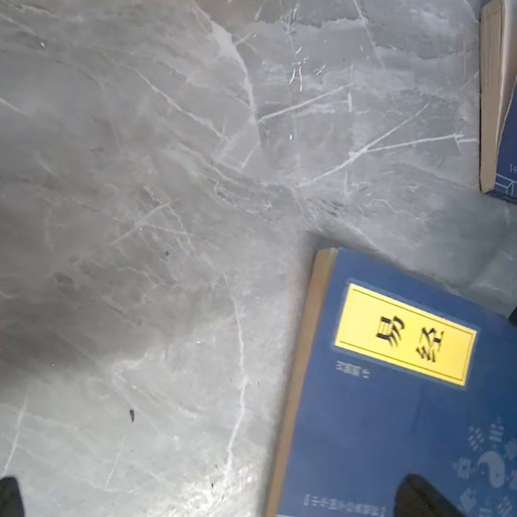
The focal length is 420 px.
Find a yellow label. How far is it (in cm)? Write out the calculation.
Location: (391, 332)
Edge pixels: (397, 366), (415, 308)
Size in pixels = √((415 − 397)² + (366 − 308)²) = 61 px
True size ≈ 3.0 cm
Distance from the camera = focal length × true size ÷ size in pixels = 420 × 3.0 ÷ 61 = 20.7 cm
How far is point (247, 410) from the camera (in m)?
0.201
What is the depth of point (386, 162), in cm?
25.2
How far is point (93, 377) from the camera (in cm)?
17.7
